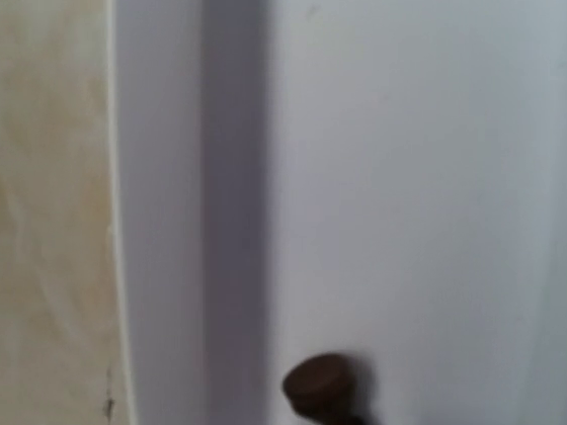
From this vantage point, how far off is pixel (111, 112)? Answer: Approx. 0.117 m
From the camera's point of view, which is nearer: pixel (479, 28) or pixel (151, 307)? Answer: Pixel (479, 28)
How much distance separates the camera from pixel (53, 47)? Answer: Approx. 0.117 m
